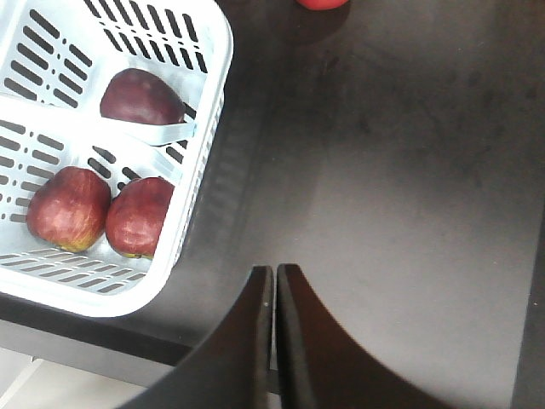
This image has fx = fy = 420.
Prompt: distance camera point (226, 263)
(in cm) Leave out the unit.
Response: 46.0

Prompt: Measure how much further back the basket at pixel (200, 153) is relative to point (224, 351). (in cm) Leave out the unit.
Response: 26.7

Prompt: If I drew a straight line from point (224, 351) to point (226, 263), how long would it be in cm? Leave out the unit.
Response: 39.2

